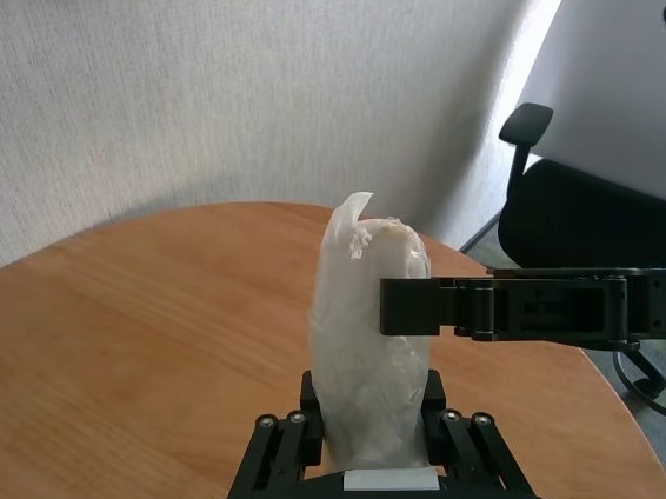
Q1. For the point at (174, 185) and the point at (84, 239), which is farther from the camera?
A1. point at (174, 185)

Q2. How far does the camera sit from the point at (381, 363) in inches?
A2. 5.7

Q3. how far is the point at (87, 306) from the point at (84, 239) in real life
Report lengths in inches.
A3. 3.7

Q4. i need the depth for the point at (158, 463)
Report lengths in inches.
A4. 11.9

